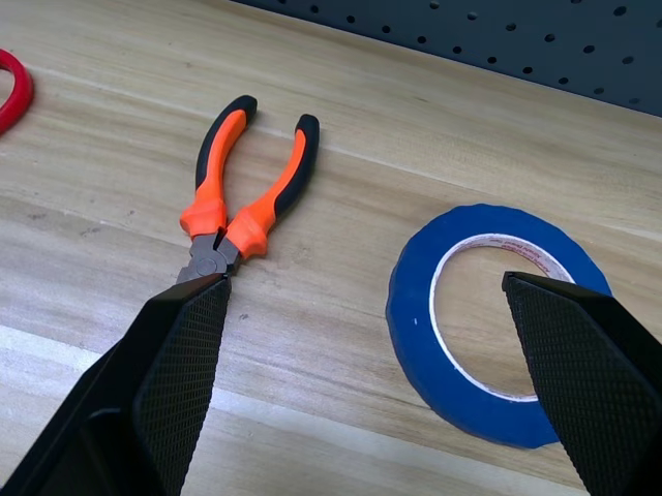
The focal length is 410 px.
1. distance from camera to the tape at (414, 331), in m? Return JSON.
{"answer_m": 0.185}
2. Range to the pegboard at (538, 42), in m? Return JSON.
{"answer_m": 0.259}
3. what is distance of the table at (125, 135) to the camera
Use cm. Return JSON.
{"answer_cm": 22.5}
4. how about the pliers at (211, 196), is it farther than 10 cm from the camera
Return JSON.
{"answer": true}
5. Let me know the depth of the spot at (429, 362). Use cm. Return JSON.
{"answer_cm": 17.9}
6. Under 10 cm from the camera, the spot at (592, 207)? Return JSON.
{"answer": false}
